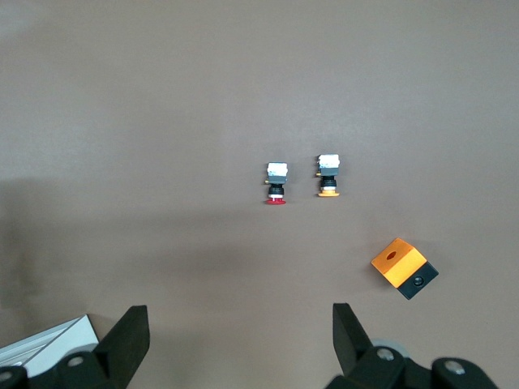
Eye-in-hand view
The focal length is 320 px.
(1) Do you need to move left to be aligned with the orange block at [401, 259]? Yes or no?
Solution: No.
(2) In gripper-forward terms, how far away is the orange block at [401, 259] from the tips? [centimeters] A rough figure will do. Say it as you would aloud.
Solution: Thirty-six centimetres.
